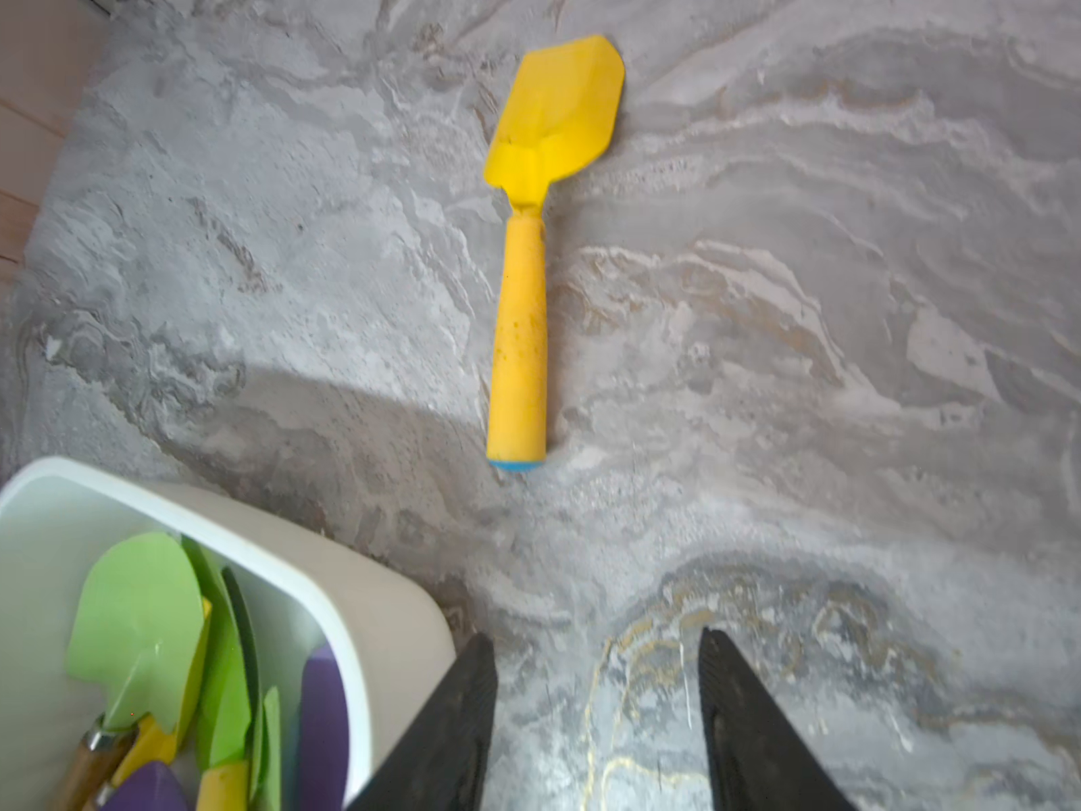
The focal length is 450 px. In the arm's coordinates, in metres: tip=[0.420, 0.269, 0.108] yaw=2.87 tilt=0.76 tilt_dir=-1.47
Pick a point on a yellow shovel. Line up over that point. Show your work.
Yellow shovel: pixel (558, 113)
Spot straight below the gripper: (679, 593)
Offset right in the picture ~ -0.042 m
Offset up in the picture ~ 0.189 m
Picture right, in the arm's axes = (cos(yaw), sin(yaw)) = (cos(2.87), sin(2.87)) = (-0.963, 0.268)
Picture up, in the arm's axes = (-sin(yaw), cos(yaw)) = (-0.268, -0.963)
Move = offset right * picture right + offset up * picture up = -0.042 * (-0.963, 0.268) + 0.189 * (-0.268, -0.963) = (-0.010, -0.193) m
Goal = tip + move = (0.420, 0.269) + (-0.010, -0.193) = (0.410, 0.076) m
Length of the move = sqrt((-0.010)**2 + (-0.193)**2) = 0.193 m
Lined up before the move (within 0.02 m)? 0.193 >= 0.02, so no
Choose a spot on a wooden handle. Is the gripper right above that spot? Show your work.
Wooden handle: pixel (103, 747)
Spot straight below the gripper: (679, 593)
Offset right in the picture ~ -0.293 m
Offset up in the picture ~ -0.084 m
Picture right, in the arm's axes = (cos(yaw), sin(yaw)) = (cos(2.87), sin(2.87)) = (-0.963, 0.268)
Picture up, in the arm's axes = (-sin(yaw), cos(yaw)) = (-0.268, -0.963)
Move = offset right * picture right + offset up * picture up = -0.293 * (-0.963, 0.268) + (-0.084) * (-0.268, -0.963) = (0.305, 0.002) m
Goal = tip + move = (0.420, 0.269) + (0.305, 0.002) = (0.725, 0.271) m
Length of the move = sqrt(0.305**2 + 0.002**2) = 0.305 m
Lined up (within 0.02 m)? 0.305 >= 0.02, so no
